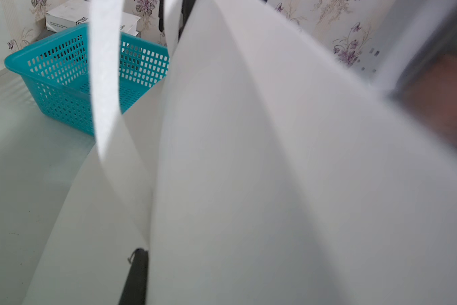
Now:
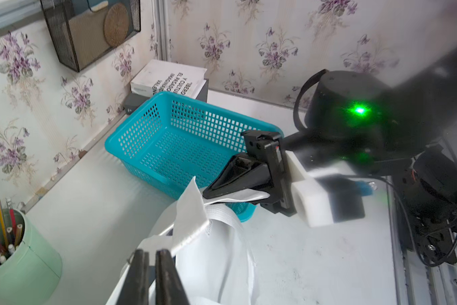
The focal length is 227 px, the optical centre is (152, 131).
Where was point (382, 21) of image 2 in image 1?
out of view
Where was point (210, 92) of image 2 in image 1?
hidden
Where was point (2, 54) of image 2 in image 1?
out of view
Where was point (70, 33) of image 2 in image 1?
out of view
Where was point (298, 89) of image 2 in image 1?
hidden
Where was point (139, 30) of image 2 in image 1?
out of view
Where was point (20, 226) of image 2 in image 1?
out of view
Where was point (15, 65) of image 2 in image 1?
out of view
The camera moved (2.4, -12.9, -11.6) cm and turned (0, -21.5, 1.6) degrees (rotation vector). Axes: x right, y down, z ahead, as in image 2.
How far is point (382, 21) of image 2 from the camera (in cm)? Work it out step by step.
Match in image 1: out of view, so can't triangulate
Depth: about 57.6 cm
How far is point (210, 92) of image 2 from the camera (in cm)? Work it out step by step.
Match in image 1: hidden, so can't triangulate
Depth: about 82.6 cm
